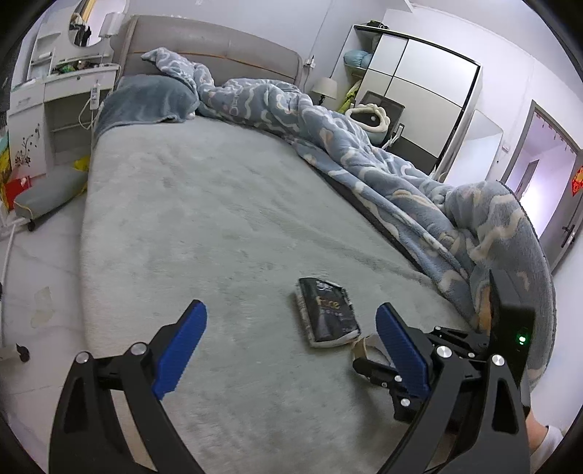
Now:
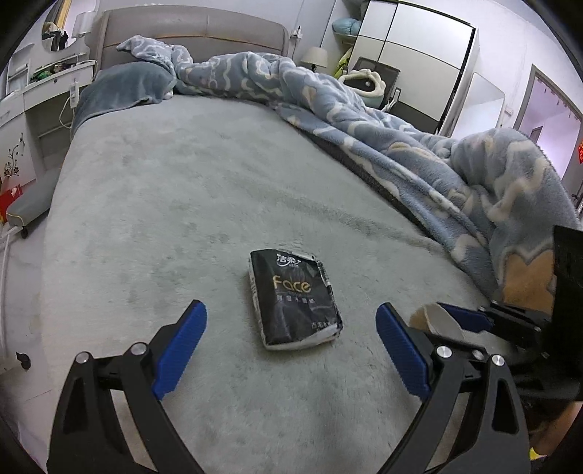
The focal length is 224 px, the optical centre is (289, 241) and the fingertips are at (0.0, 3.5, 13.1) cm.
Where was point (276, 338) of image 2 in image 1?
[322, 337]
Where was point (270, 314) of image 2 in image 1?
[316, 321]
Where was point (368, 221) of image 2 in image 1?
[374, 258]
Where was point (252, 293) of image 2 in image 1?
[300, 308]
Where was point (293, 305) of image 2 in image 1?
[331, 316]
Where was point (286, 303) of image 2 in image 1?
[326, 315]
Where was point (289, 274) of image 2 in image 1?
[326, 295]
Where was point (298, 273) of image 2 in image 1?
[331, 295]
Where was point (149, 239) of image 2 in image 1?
[196, 259]
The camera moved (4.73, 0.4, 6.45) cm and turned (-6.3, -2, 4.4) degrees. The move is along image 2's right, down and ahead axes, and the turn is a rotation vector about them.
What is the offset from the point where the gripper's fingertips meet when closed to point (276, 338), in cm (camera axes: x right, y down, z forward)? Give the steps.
Match in image 1: (322, 337)
Lens distortion: small
With the camera's turn undone = (322, 337) rotated by (6.3, 2, -4.4) degrees = (335, 307)
Shift in x = 335 - 276 = 59 px
Pixels from centre = 335 - 289 = 46 px
Depth = (focal length · move right - pixels from centre · move ahead) / shift = (224 · 4.73 - 46 · 6.45) / 59 = (1059.52 - 296.7) / 59 = 762.82 / 59 = 12.9 cm
Right of the camera ≈ -0.8 cm
Down from the camera ≈ 6.0 cm
From the fingertips = (right, down, depth) - fingertips = (-0.8, 6.0, 12.9) - (0.0, 3.5, 13.1) = (-0.8, 2.5, -0.2) cm
Between the fingers? no
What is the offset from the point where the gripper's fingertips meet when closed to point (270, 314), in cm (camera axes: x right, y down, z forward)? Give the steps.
Match in image 1: (316, 321)
Lens distortion: small
With the camera's turn undone = (316, 321) rotated by (6.3, 2, -4.4) degrees = (328, 292)
Shift in x = 328 - 270 = 58 px
Pixels from centre = 328 - 289 = 39 px
Depth = (focal length · move right - pixels from centre · move ahead) / shift = (224 · 4.73 - 39 · 6.45) / 58 = (1059.52 - 251.55) / 58 = 807.97 / 58 = 13.9 cm
Right of the camera ≈ -1.3 cm
Down from the camera ≈ 4.7 cm
From the fingertips = (right, down, depth) - fingertips = (-1.3, 4.7, 13.9) - (0.0, 3.5, 13.1) = (-1.3, 1.2, 0.8) cm
Between the fingers? maybe
